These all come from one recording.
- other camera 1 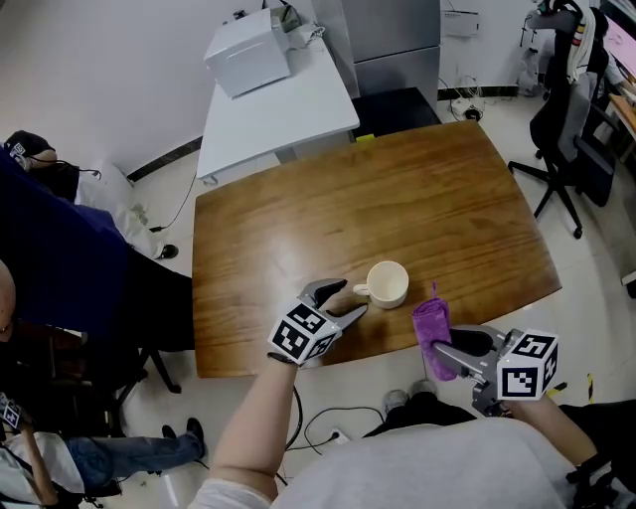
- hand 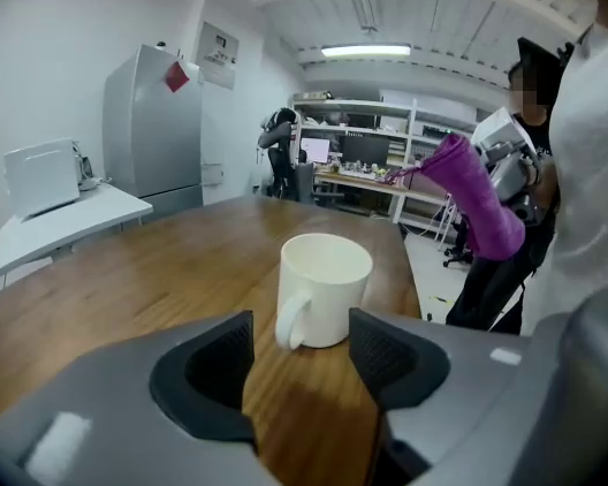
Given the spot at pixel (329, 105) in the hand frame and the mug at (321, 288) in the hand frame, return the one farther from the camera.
The spot at pixel (329, 105) in the hand frame
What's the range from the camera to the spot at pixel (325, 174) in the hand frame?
1.934 m
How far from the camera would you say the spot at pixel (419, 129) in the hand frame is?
3.161 m
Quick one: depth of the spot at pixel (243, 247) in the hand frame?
0.334 m
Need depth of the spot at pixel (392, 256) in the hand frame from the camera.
0.360 m
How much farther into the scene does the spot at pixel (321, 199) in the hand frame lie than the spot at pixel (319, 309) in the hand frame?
1.199 m
